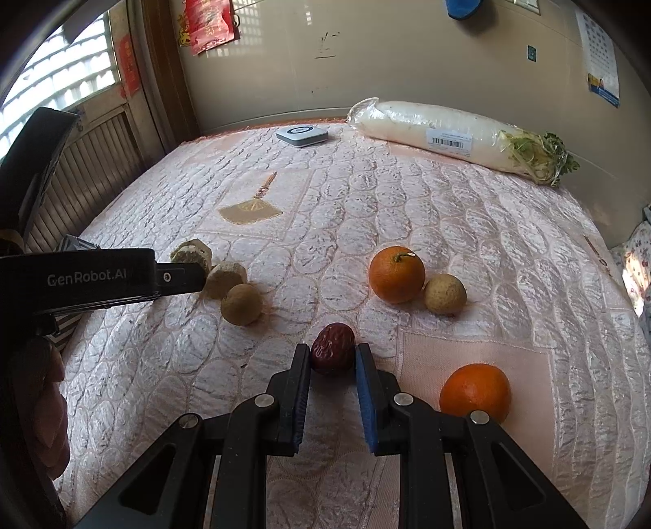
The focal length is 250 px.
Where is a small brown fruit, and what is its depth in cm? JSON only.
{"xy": [243, 304], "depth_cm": 13.6}
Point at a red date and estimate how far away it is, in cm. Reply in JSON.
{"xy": [333, 348], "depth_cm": 11.5}
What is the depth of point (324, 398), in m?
0.116
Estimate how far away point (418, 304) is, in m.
0.144
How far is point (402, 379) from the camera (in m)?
0.117
